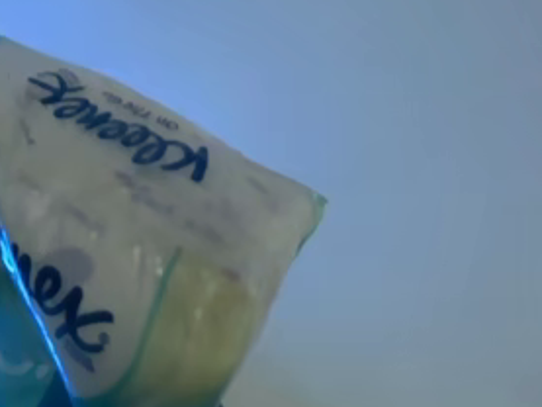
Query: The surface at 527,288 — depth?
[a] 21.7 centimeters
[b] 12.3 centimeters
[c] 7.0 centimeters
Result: [a]
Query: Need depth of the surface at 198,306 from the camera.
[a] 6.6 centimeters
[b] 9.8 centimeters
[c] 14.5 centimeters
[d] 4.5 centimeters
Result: [a]
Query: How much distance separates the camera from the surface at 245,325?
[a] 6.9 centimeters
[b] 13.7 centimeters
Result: [a]
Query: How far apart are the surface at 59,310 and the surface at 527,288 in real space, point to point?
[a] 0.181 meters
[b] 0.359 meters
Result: [a]
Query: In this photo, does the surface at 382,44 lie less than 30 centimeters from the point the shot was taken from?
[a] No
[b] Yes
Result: [b]
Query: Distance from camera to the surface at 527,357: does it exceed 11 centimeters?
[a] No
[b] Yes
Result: [b]
